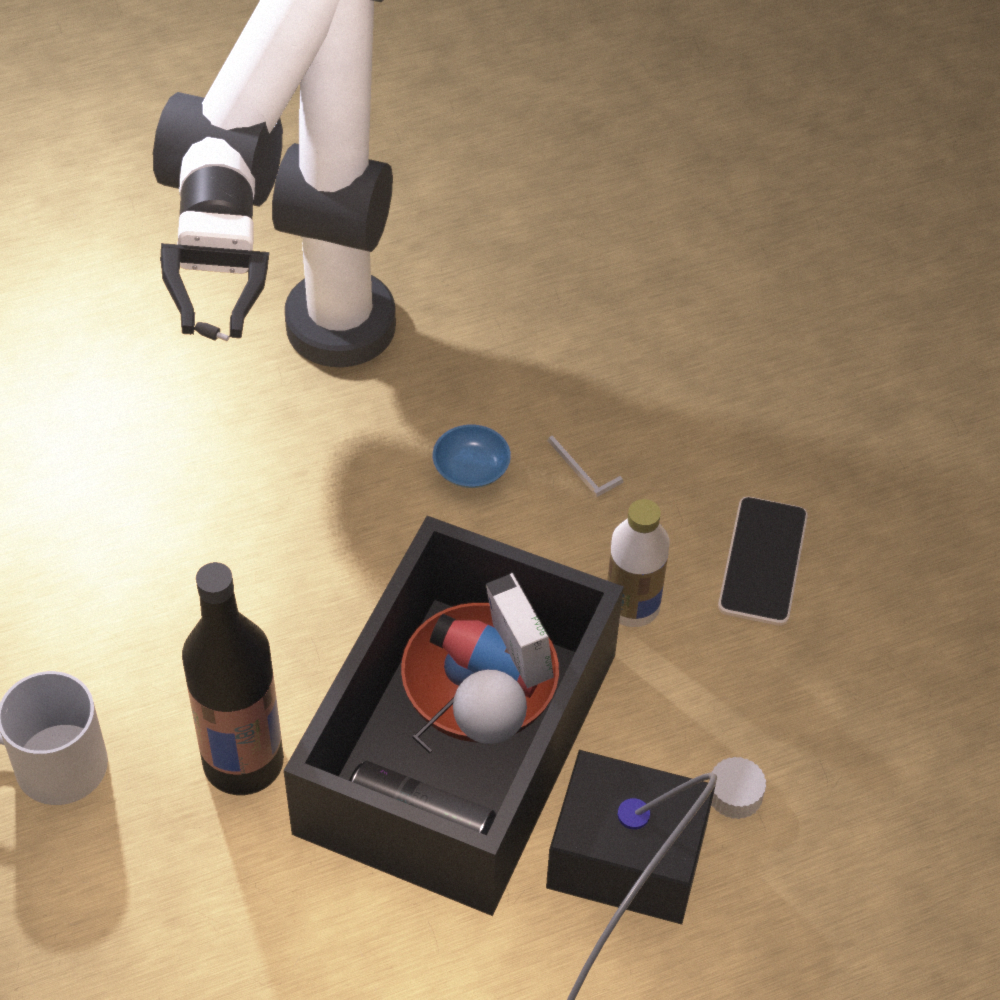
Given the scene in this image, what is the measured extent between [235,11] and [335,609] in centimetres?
90.1

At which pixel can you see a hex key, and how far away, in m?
(581,472), 2.136 m

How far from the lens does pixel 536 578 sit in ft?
6.37

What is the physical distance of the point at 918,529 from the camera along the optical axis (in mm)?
2111

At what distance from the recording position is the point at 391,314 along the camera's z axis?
7.302ft

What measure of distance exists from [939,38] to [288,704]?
48.00 inches

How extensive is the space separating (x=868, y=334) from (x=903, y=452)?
0.17m

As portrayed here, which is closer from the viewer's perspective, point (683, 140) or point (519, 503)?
point (519, 503)

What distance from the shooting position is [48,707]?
1.92 m

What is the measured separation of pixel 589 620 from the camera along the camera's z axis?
1.96 m

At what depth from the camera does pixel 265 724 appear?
1839 mm

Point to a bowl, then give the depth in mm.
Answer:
(471, 456), 2150 mm

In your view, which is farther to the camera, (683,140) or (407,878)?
(683,140)

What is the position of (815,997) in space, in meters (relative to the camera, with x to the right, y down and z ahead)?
(0.275, 0.434, 1.807)

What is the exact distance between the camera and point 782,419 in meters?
2.19

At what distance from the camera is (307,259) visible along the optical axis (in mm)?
2143

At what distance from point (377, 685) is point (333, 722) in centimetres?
11.0

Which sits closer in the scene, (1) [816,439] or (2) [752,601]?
(2) [752,601]

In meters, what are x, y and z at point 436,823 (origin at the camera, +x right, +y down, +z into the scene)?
(-0.054, 0.276, 1.767)
